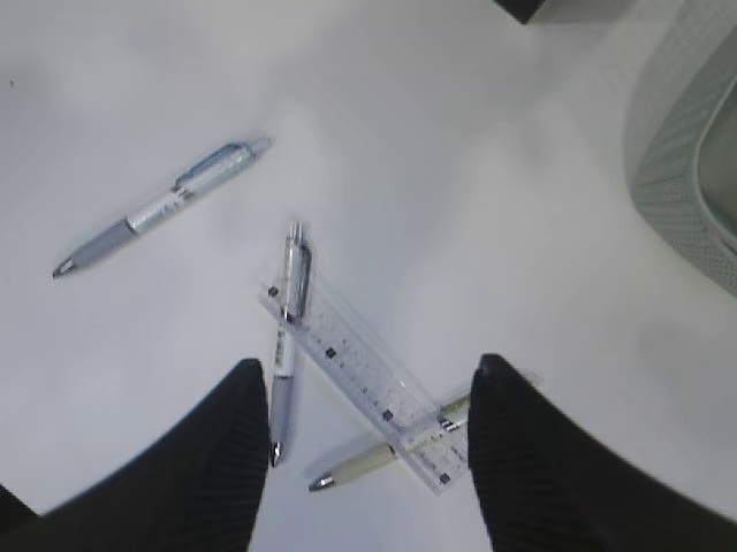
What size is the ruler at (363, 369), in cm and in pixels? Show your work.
True size ≈ 13.8 cm
Endpoints: (305, 308), (462, 475)
Size in pixels = √((462 - 305)² + (475 - 308)²) = 229 px
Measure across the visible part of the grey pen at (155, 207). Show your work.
True size ≈ 15.0 cm
Endpoints: (53, 273), (267, 137)
Size in pixels = √((267 - 53)² + (273 - 137)²) = 254 px
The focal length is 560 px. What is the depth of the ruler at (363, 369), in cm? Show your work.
Depth = focal length · true size / size in pixels = 560 · 13.8 / 229 = 33.7 cm
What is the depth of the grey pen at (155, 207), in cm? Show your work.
Depth = focal length · true size / size in pixels = 560 · 15.0 / 254 = 33.1 cm
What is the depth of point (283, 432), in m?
0.336
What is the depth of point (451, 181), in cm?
34.6
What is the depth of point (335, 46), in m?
0.348
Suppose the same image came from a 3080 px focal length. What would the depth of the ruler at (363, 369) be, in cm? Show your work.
Depth = focal length · true size / size in pixels = 3080 · 13.8 / 229 = 185.6 cm
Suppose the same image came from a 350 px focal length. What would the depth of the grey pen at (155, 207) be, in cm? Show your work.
Depth = focal length · true size / size in pixels = 350 · 15.0 / 254 = 20.7 cm
